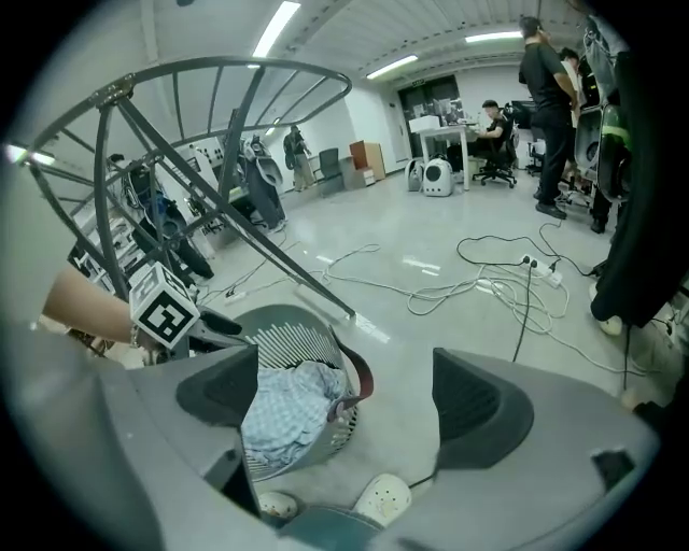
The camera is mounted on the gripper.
> I'd like to know which is nearer the camera: pixel 392,241 or pixel 476,320.
Pretty sure it's pixel 476,320.
> Estimate how far from the lens pixel 376,421 is. In inches, please.
That's 12.8 inches.
> Along the viewing direction, how far away is pixel 465,255? In inches, please.
I'd say 28.5 inches.
> In this picture, how far from the camera is pixel 332,215? In inches, please.
It's about 80.4 inches away.
> Does pixel 486,214 or pixel 381,200 sit farther from the camera?
Pixel 381,200 is more distant.
> How far are pixel 476,320 and pixel 332,215 from each other? In inches, please.
It's about 75.8 inches.
